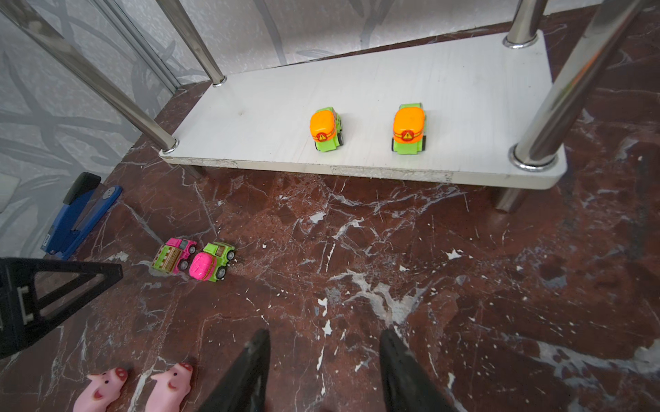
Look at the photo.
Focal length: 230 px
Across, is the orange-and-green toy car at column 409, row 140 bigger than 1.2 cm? Yes.
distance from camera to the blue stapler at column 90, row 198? Roughly 47.2 cm.
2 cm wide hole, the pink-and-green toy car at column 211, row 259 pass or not No.
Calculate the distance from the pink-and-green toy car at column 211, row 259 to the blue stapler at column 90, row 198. Roughly 39.1 cm.
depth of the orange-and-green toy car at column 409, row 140 Roughly 20.4 cm.
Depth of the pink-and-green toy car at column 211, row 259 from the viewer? Roughly 28.5 cm.
